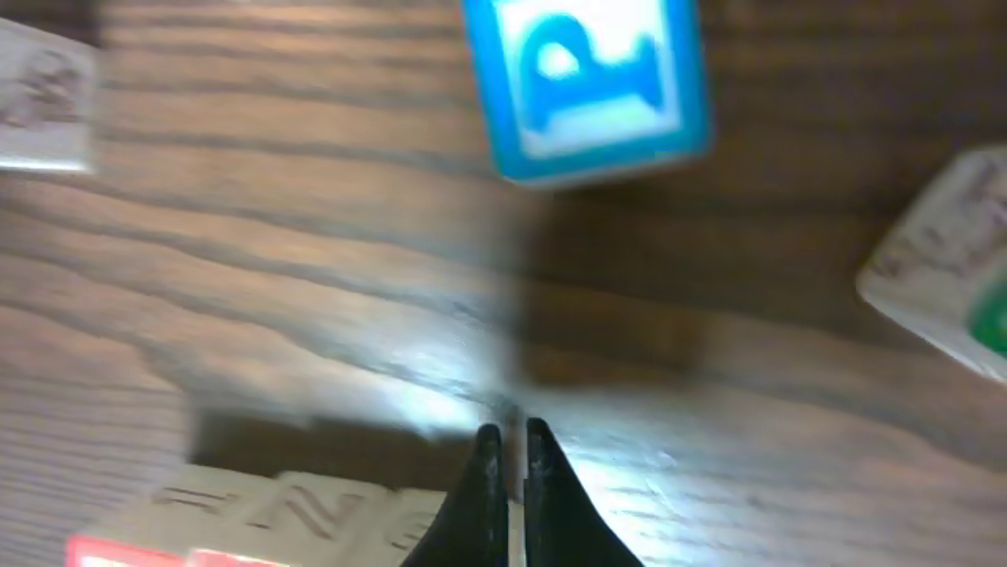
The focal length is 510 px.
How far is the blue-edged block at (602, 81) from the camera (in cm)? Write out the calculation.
True size ≈ 3.0 cm
Edge pixels: (481, 96), (701, 69)
Apparent size = √((701 − 481)² + (96 − 69)²) = 222 px
Distance = focal length × true size ÷ apparent size = 510 × 3.0 ÷ 222 = 6.9 cm
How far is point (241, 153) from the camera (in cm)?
11.6
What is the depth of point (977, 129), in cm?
8.7
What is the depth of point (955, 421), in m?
0.094
